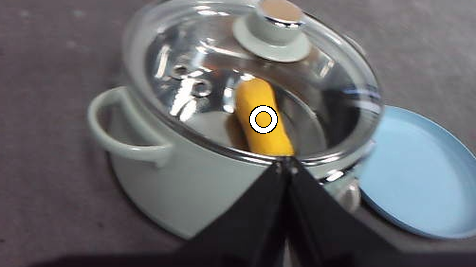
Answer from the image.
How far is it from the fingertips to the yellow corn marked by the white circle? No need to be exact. 11 inches
